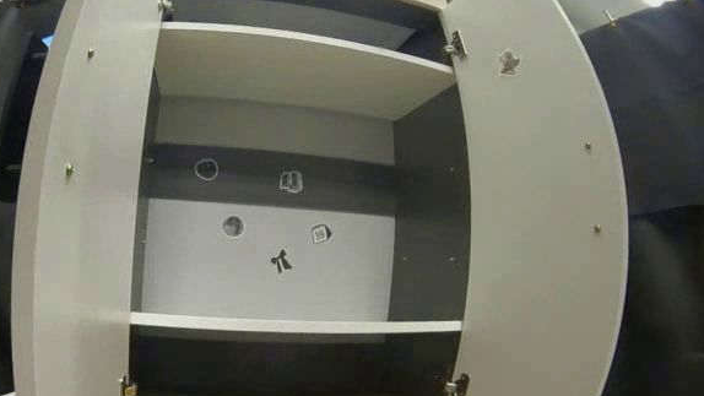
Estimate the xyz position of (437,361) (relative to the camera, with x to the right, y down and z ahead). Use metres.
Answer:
(0.150, 0.273, 0.558)

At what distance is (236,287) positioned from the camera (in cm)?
68.6

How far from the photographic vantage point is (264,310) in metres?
0.701

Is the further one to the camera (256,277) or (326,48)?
(256,277)

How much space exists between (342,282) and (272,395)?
284 mm

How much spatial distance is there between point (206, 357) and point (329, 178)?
0.456 m

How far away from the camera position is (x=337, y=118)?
82.3 cm

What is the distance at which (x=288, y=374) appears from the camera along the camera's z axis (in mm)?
640

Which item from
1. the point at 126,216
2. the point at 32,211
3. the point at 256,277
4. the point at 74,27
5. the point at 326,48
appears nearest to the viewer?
the point at 32,211

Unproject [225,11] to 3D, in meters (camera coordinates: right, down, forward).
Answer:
(-0.210, -0.430, 0.675)

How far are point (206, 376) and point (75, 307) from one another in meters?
0.474

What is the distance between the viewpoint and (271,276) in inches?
28.13

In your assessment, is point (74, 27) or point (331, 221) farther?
point (331, 221)

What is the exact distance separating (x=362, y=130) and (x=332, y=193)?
0.569 feet

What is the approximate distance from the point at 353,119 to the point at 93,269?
674mm

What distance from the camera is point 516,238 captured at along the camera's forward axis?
0.477 meters

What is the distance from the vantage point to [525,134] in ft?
1.583

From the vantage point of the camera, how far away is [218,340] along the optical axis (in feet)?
1.974

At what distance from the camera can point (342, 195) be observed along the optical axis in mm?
798

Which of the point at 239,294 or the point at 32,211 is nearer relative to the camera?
the point at 32,211

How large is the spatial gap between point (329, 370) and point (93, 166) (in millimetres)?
603

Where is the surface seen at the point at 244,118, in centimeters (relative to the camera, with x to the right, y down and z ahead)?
(-20.3, -18.4, 74.8)

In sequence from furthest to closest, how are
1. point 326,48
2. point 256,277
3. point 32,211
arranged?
point 256,277, point 326,48, point 32,211
